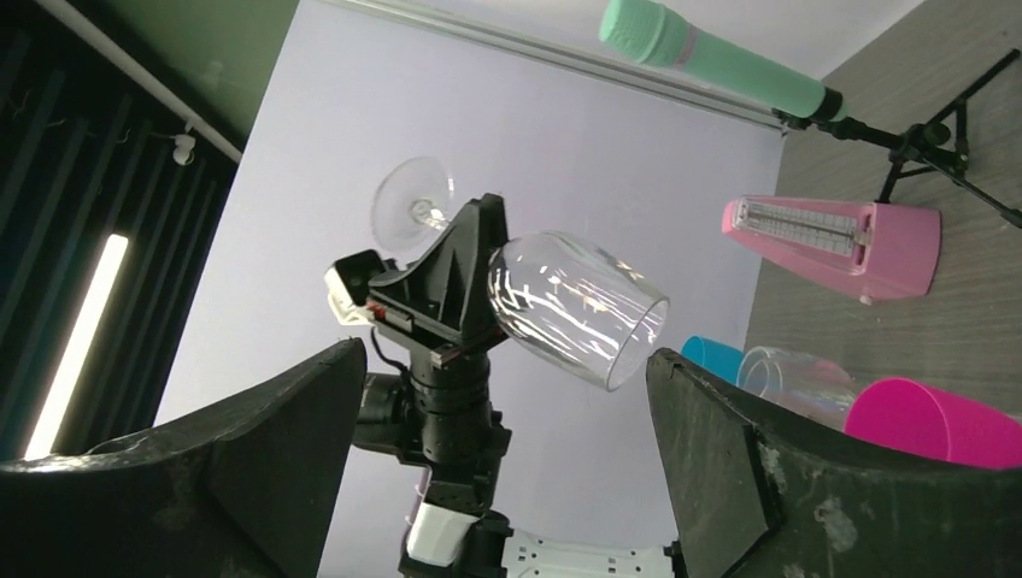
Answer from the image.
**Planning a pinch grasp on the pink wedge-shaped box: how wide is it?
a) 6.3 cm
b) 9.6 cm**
b) 9.6 cm

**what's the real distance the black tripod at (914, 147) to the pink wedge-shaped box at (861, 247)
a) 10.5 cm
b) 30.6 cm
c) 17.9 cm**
a) 10.5 cm

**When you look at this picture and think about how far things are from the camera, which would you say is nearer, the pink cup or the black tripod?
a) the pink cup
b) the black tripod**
a) the pink cup

